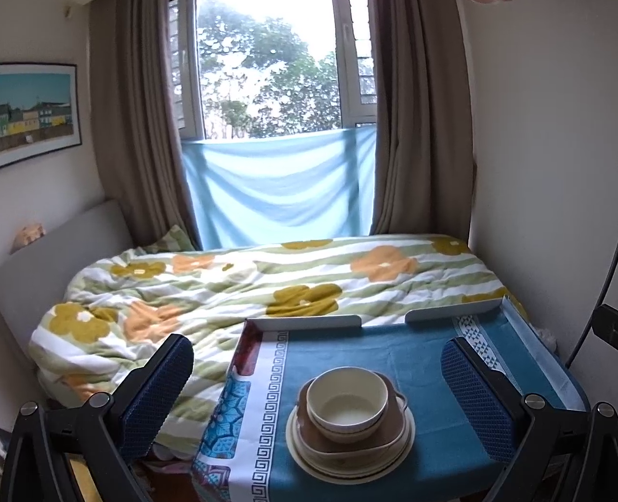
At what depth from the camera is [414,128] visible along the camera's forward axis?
4.616 feet

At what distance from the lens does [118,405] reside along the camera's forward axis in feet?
0.221

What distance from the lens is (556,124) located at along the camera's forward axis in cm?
68.5

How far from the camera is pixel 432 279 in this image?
1.152 metres

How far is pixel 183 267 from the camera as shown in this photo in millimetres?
1408

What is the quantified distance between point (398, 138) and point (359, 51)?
1.994ft

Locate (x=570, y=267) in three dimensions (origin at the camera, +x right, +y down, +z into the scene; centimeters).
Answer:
(87.8, 5.2, 71.0)

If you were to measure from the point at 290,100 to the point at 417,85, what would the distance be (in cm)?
73.4

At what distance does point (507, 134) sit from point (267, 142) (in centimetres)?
128.8

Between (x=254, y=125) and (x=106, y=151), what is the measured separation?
37.61 inches

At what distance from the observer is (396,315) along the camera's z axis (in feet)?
3.200

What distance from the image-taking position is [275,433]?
42.5cm

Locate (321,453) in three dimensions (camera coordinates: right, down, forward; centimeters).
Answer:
(1.3, 25.6, 31.4)

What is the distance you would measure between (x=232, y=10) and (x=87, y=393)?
6.771ft

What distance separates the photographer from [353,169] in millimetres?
1705

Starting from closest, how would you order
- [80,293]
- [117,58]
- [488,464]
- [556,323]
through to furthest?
[488,464]
[556,323]
[80,293]
[117,58]

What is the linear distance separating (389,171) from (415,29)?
0.824 m

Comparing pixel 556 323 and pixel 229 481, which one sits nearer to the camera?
pixel 229 481

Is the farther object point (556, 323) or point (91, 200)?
point (91, 200)

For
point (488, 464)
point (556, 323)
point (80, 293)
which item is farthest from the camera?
point (80, 293)

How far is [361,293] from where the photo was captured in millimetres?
1113

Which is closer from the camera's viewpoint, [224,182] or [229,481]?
[229,481]

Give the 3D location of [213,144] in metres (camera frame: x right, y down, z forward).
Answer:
(-0.582, -0.642, 1.656)
